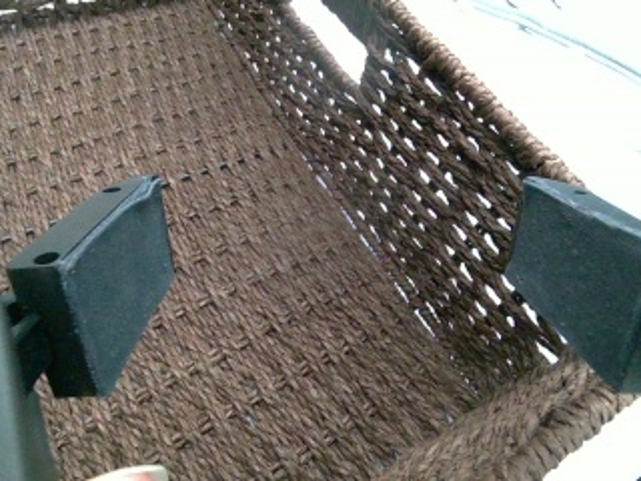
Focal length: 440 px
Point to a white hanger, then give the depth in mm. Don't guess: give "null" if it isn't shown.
null
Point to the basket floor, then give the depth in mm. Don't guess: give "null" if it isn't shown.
(271,331), 212 millimeters
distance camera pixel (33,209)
It's about 225 millimeters away.
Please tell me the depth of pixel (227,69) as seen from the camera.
Looks like 306 millimeters.
